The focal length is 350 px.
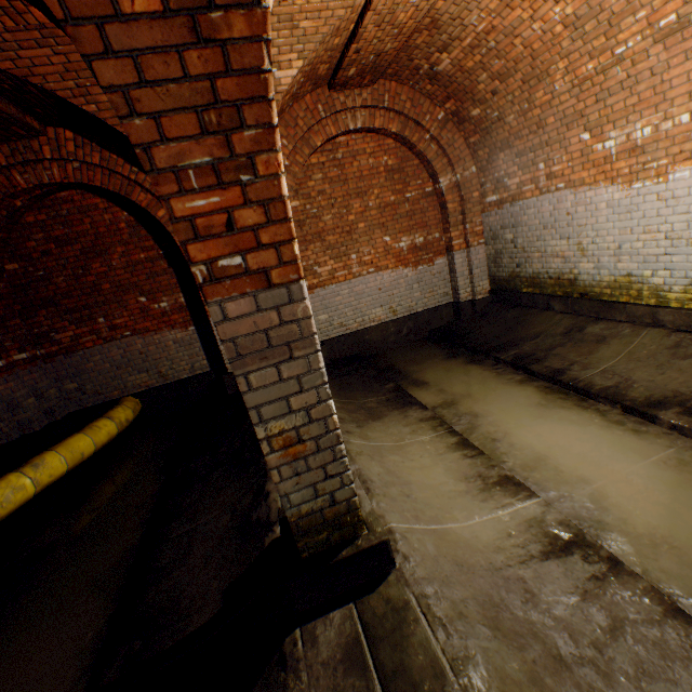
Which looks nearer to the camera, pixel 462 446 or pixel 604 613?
pixel 604 613

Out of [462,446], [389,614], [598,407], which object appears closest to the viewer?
[389,614]

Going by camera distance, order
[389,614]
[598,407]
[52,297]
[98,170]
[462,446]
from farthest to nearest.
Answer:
[52,297] → [98,170] → [598,407] → [462,446] → [389,614]

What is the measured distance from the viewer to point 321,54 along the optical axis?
4.54 m

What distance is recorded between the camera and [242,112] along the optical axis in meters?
1.39

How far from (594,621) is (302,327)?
7.39ft

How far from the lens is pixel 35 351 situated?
604 cm

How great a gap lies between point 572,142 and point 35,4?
5724 mm

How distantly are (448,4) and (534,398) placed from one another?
16.2 ft

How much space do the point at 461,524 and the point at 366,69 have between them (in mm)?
6146

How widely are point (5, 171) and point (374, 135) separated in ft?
19.2

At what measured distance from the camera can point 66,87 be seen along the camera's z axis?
375 centimetres

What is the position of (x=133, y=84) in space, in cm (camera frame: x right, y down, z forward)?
(-78, -95, 126)

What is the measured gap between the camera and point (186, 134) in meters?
1.36

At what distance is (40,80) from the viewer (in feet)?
11.8

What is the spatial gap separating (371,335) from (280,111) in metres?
4.21

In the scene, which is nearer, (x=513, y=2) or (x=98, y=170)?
(x=513, y=2)

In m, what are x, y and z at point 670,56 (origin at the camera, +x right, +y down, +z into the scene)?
(3.29, -2.93, 3.50)

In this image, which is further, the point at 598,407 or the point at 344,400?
the point at 344,400

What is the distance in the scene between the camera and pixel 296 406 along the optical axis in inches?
71.5

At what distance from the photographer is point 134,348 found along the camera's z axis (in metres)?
6.51

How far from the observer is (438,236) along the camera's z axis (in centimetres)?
734

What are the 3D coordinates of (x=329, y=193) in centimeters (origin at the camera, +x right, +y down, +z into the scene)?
(-32, -290, 655)
